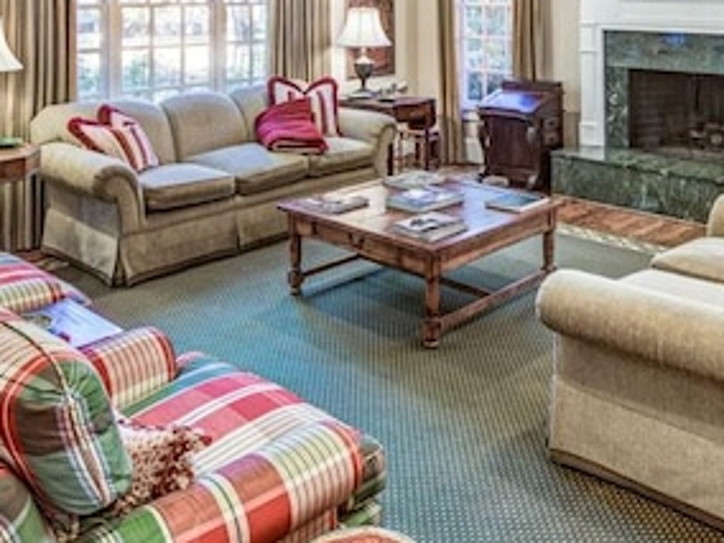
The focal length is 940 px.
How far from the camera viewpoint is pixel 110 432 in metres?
1.65

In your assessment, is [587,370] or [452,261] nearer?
[587,370]

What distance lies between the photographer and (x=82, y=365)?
1614 millimetres

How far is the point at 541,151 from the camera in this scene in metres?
6.71

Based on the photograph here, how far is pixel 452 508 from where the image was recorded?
9.20 ft

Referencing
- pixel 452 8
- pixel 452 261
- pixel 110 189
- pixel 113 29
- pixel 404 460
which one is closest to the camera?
pixel 404 460

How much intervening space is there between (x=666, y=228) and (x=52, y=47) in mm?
3861

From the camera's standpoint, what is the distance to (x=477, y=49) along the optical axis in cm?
759

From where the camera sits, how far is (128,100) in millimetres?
5740

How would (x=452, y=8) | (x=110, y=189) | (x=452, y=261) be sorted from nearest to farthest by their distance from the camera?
(x=452, y=261) < (x=110, y=189) < (x=452, y=8)

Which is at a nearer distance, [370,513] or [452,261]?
[370,513]

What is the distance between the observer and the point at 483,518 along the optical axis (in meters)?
2.74

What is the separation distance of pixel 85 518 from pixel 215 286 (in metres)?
3.25

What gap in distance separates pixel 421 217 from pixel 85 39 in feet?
9.33

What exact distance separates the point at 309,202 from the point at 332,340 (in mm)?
850

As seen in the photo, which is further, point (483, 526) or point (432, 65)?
point (432, 65)

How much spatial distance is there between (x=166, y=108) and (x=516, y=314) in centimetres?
275

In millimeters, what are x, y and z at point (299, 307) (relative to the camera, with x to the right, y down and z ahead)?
(-292, 163, 4524)

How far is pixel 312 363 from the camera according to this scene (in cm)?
387

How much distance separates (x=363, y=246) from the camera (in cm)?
417

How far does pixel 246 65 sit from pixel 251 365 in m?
3.45

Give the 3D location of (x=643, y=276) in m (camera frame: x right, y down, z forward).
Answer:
(1.03, 0.02, 3.38)

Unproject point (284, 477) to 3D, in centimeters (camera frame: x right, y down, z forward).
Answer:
(-15, 39, 185)
